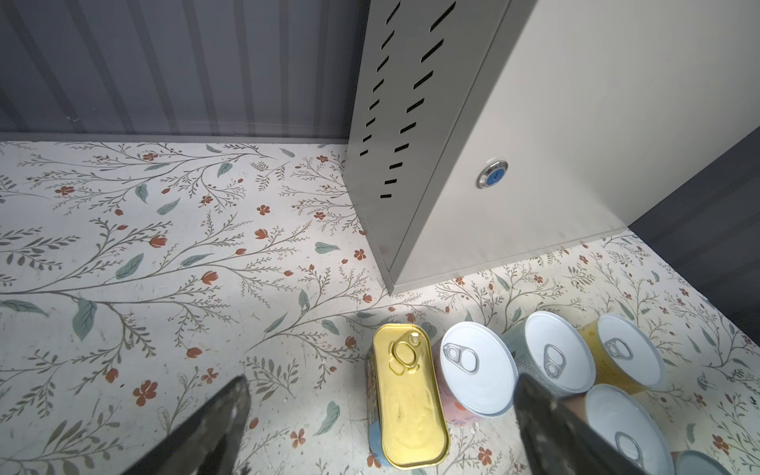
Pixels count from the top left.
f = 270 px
> Relative to the hand, does the gold tin at pixel (402, 388) fall on the left or right? Use a full sentence.
Horizontally, the gold tin at pixel (402, 388) is offset from the gripper to the right.
> What left-right shift would put the TCP in line with the yellow can at pixel (629, 361)? Use a full sentence.
The left/right displacement of the yellow can at pixel (629, 361) relative to the tool tip is 26 cm to the right.
> Depth to the yellow can at pixel (629, 361), please. Use a full sentence.
Seen from the camera, the yellow can at pixel (629, 361) lies at a depth of 28 cm.
